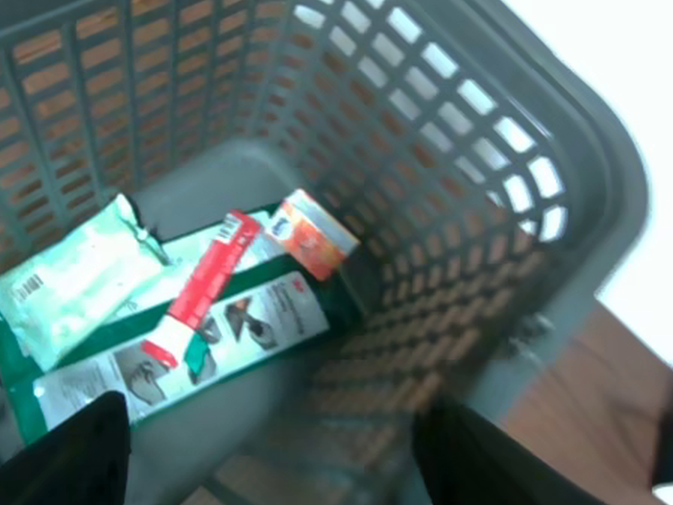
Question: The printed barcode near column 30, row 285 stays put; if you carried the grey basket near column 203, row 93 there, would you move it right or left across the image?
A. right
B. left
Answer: B

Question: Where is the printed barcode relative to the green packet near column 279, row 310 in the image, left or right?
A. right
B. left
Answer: B

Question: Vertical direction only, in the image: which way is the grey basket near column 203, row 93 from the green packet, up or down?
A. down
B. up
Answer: B

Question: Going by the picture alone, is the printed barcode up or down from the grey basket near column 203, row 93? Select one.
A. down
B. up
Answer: A

